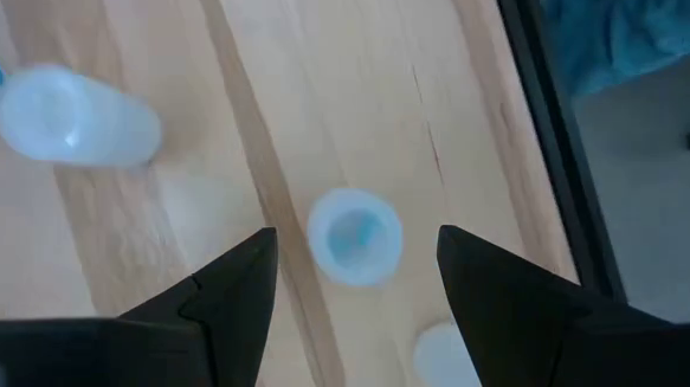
fingertips to the white bottle at column 75, row 122 under 50 millimetres? True or false?
false

